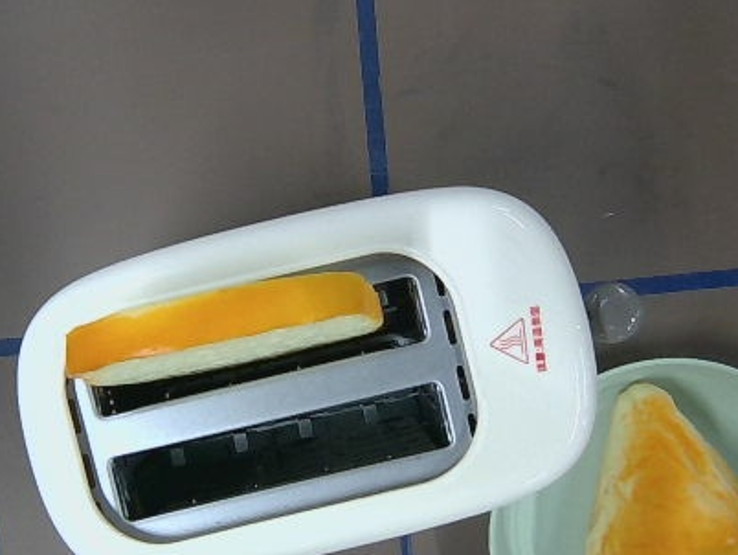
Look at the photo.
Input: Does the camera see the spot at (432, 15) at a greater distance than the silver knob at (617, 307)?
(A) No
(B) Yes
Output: (B)
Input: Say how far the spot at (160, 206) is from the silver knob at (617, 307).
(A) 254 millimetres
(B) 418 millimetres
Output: (A)
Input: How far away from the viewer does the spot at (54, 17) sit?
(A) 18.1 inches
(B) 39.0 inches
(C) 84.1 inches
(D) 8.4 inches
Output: (A)
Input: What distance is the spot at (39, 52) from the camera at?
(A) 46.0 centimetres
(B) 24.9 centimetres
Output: (A)
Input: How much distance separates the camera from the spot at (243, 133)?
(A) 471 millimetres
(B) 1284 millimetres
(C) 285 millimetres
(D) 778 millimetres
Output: (A)
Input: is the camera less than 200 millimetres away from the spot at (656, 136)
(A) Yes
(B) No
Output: (B)
